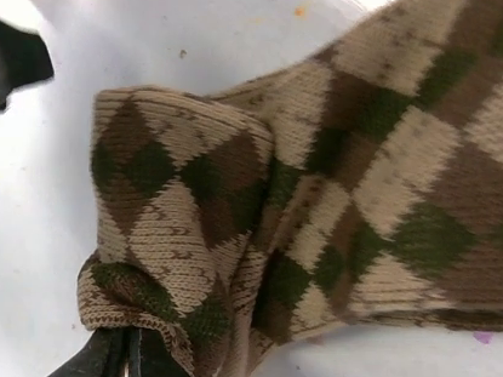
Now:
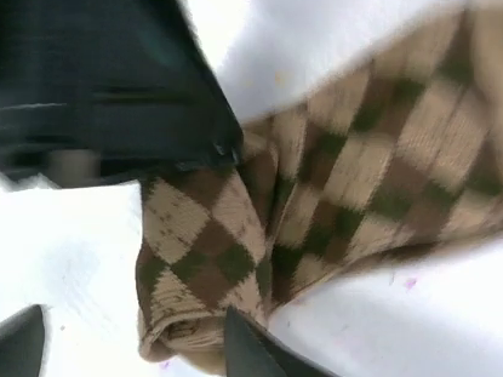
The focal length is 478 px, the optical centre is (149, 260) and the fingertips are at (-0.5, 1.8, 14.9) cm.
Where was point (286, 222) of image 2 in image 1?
[295, 228]
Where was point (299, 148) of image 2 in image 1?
[314, 124]
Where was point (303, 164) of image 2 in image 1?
[318, 149]
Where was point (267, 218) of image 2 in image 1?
[248, 223]
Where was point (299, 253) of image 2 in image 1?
[307, 279]
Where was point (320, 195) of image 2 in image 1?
[351, 195]
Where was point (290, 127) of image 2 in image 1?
[299, 92]
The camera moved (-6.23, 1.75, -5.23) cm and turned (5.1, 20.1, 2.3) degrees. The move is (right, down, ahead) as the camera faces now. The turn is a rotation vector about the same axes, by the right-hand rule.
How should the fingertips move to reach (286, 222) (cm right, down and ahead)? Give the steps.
Match in image 1: (295, 228)
Lens distortion: small
With the camera's turn undone = (295, 228) rotated by (-5.1, -20.1, -2.3) degrees = (122, 269)
Parallax in x = 122 - 286 = -164 px
Pixels from centre = 122 - 149 = -27 px
Depth = (focal length × move right - pixels from centre × move ahead) / parallax = (478 × (-6.23) - (-27) × (-5.23)) / (-164) = (-2977.94 - 141.21) / (-164) = -3119.15 / (-164) = 19.0 cm
Right of the camera = (x - centre x) × depth / focal length = (286 - 149) × 19.0 / 478 = 5.4 cm
Down from the camera = (y - centre y) × depth / focal length = (222 - 260) × 19.0 / 478 = -1.5 cm
Offset = (right, down, depth) - fingertips = (5.4, -1.5, 19.0) - (-0.5, 1.8, 14.9) = (5.9, -3.3, 4.1) cm
Would closing now pinch that exact spot? no
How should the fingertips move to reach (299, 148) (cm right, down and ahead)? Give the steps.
Match in image 1: (314, 124)
Lens distortion: small
With the camera's turn undone = (314, 124) rotated by (-5.1, -20.1, -2.3) degrees = (134, 172)
Parallax in x = 134 - 299 = -165 px
Pixels from centre = 134 - 149 = -15 px
Depth = (focal length × move right - pixels from centre × move ahead) / parallax = (478 × (-6.23) - (-15) × (-5.23)) / (-165) = (-2977.94 - 78.45) / (-165) = -3056.39 / (-165) = 18.5 cm
Right of the camera = (x - centre x) × depth / focal length = (299 - 149) × 18.5 / 478 = 5.8 cm
Down from the camera = (y - centre y) × depth / focal length = (148 - 260) × 18.5 / 478 = -4.3 cm
Offset = (right, down, depth) - fingertips = (5.8, -4.3, 18.5) - (-0.5, 1.8, 14.9) = (6.3, -6.1, 3.6) cm
Would closing now pinch that exact spot? no
